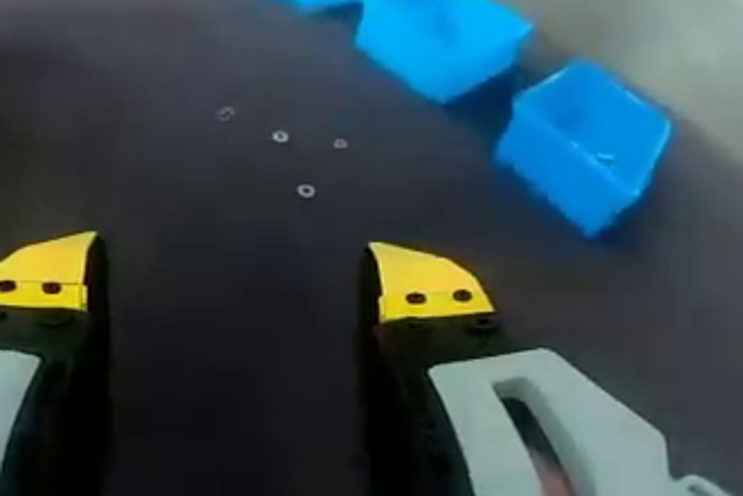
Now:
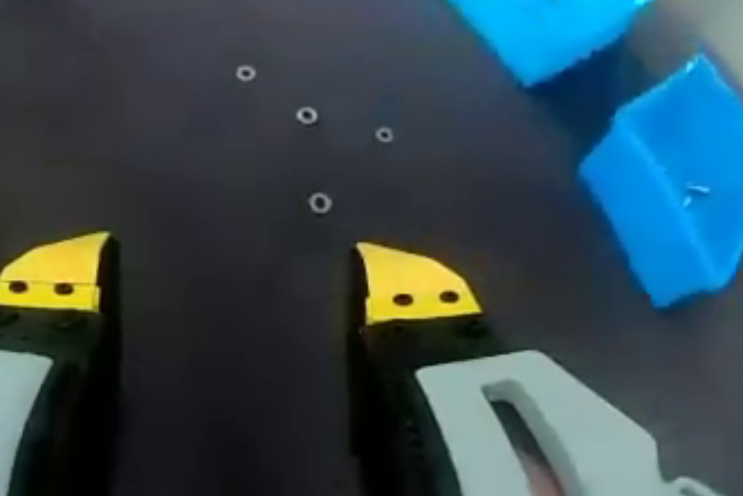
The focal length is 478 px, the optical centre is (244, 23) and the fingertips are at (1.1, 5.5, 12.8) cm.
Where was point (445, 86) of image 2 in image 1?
[379, 111]
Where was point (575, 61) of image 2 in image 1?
[477, 84]
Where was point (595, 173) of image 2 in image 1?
[510, 148]
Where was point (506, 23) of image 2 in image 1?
[418, 61]
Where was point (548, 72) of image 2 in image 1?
[457, 92]
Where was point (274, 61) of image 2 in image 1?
[245, 103]
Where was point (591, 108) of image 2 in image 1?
[497, 111]
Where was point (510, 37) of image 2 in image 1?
[423, 71]
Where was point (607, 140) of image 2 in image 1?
[513, 124]
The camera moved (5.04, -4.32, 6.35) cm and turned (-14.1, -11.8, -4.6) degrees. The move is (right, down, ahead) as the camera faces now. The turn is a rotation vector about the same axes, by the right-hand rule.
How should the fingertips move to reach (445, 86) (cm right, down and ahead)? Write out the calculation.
Same point in image 1: (379, 111)
Lens distortion: small
Without the rotation = (379, 111) rotated by (14.1, 11.8, 4.6) degrees = (487, 10)
Parallax in y = 10 - 86 = -76 px
Pixels from centre = 10 - 23 = -13 px
Depth = (focal length * move down - pixels from centre * move ahead) / parallax = (478 * (-4.32) - (-13) * 6.35) / (-76) = (-2064.96 - (-82.55)) / (-76) = -1982.41 / (-76) = 26.1 cm
Right of the camera ~ 11.8 cm
Down from the camera ~ 3.7 cm
Offset = (right, down, depth) - fingertips = (11.8, 3.7, 26.1) - (1.1, 5.5, 12.8) = (10.7, -1.8, 13.3) cm
Between the fingers? no
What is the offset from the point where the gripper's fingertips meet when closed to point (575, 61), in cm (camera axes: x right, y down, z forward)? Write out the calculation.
Same point in image 1: (477, 84)
Lens distortion: large, but it has little effect on this depth
Without the rotation = (477, 84) rotated by (14.1, 11.8, 4.6) degrees = (611, -9)
Parallax in y = -9 - 61 = -70 px
Pixels from centre = -9 - 23 = -32 px
Depth = (focal length * move down - pixels from centre * move ahead) / parallax = (478 * (-4.32) - (-32) * 6.35) / (-70) = (-2064.96 - (-203.2)) / (-70) = -1861.76 / (-70) = 26.6 cm
Right of the camera ~ 22.4 cm
Down from the camera ~ 2.6 cm
Offset = (right, down, depth) - fingertips = (22.4, 2.6, 26.6) - (1.1, 5.5, 12.8) = (21.3, -2.9, 13.8) cm
Between the fingers? no
